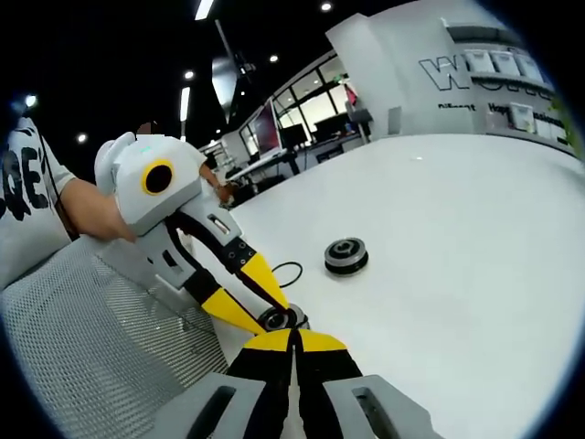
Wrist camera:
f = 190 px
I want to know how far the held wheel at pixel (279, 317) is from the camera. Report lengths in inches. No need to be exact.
About 5 inches.
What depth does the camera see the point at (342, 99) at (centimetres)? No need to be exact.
I'd say 272 centimetres.
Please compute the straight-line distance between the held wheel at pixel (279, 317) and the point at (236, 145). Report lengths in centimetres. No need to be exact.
About 502 centimetres apart.
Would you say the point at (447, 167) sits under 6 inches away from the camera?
No
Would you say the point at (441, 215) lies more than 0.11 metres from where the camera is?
Yes
